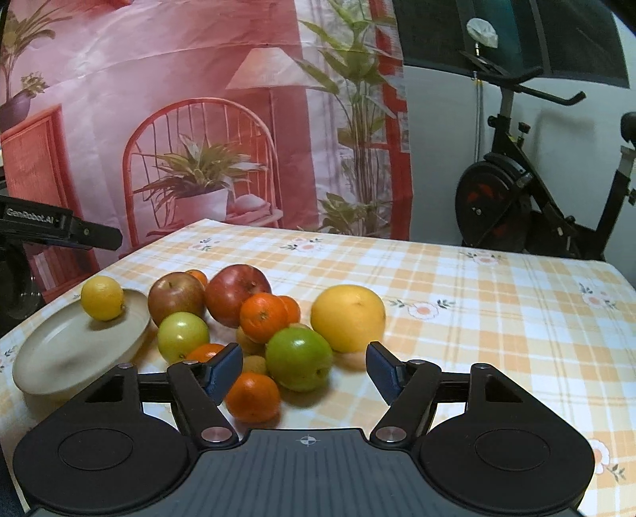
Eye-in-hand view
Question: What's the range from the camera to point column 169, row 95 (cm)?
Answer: 56.2cm.

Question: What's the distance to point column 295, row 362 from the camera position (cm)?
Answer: 19.1cm.

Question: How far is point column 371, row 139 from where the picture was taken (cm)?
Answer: 85.2cm.

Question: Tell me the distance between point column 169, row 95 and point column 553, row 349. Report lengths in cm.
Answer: 83.2cm.

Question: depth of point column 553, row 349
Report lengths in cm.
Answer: 18.9cm.

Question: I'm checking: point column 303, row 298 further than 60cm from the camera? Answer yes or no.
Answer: No.

